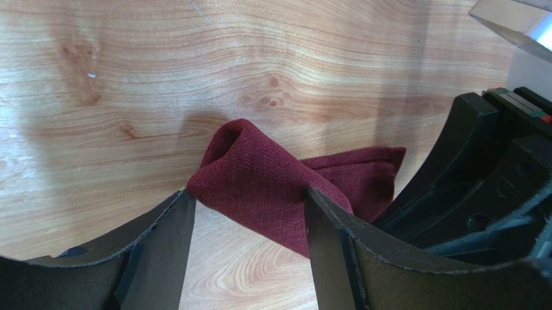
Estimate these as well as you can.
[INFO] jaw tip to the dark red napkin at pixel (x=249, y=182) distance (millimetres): 11
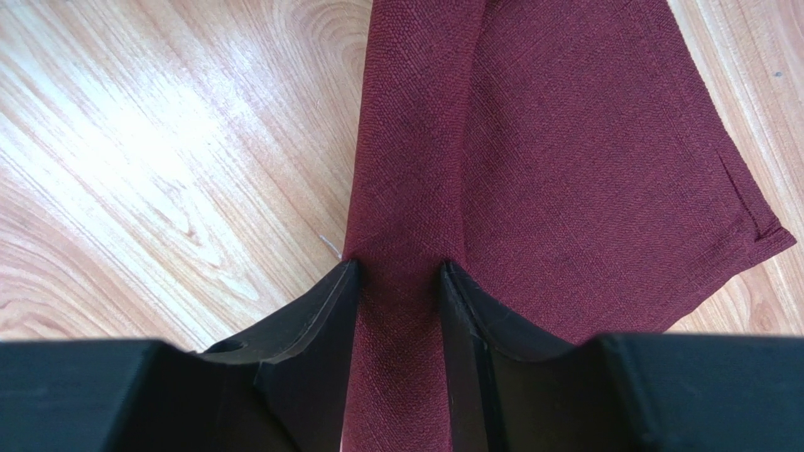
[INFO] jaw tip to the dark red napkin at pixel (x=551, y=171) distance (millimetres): 75
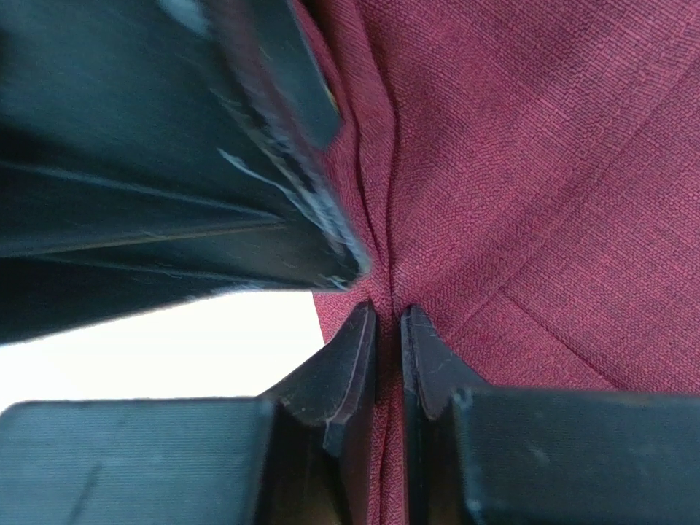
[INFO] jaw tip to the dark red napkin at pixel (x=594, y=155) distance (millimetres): 79
